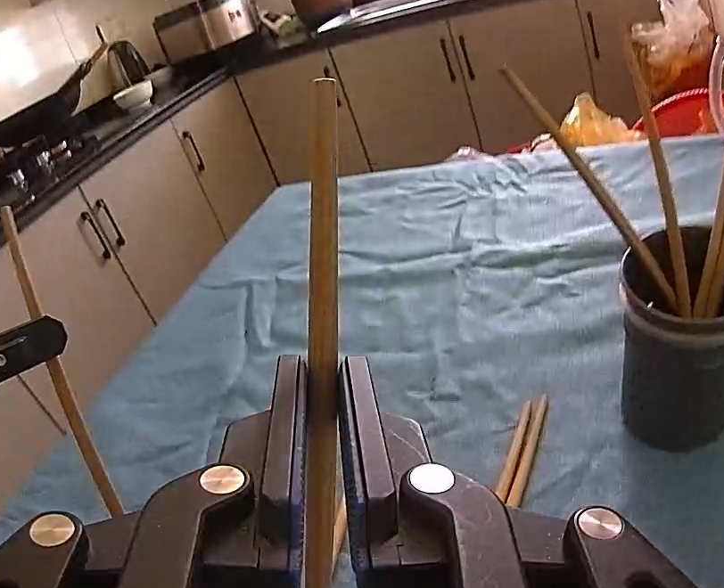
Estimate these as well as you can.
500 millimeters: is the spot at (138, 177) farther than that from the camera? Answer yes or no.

Yes.

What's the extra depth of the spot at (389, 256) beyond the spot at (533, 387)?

Approx. 177 millimeters.

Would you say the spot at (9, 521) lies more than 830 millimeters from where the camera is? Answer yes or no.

No.

